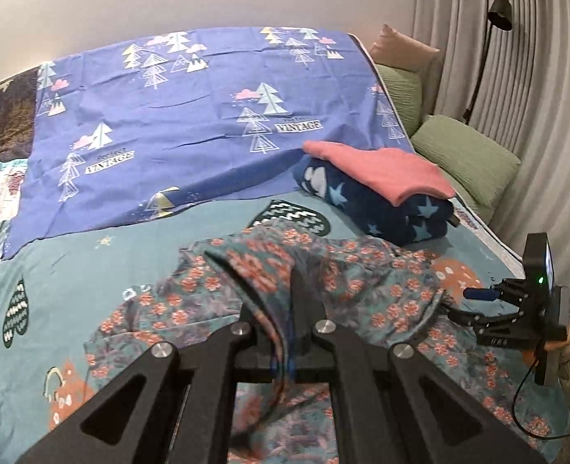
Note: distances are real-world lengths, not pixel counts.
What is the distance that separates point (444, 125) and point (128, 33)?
1520 mm

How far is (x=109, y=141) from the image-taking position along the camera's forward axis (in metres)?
0.601

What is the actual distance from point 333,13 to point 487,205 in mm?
1148

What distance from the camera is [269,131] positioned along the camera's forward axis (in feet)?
2.309

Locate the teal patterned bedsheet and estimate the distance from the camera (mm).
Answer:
(100, 259), 322 mm

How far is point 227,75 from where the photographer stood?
0.745 m

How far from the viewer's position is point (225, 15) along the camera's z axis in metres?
0.772

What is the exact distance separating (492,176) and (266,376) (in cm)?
110.7

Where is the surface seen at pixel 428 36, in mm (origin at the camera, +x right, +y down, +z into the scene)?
(880, -1156, 988)

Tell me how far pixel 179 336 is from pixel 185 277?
82mm

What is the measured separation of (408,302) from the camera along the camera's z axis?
0.869ft

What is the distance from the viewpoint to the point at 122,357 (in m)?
0.205

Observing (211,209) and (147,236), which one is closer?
(147,236)

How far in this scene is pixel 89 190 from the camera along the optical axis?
50.5 centimetres

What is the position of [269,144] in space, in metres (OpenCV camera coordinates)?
(-0.044, -0.245, 0.679)

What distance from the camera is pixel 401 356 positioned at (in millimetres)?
63

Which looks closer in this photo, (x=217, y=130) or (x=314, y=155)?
(x=314, y=155)

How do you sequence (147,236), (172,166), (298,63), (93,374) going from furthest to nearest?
(298,63) > (172,166) > (147,236) > (93,374)
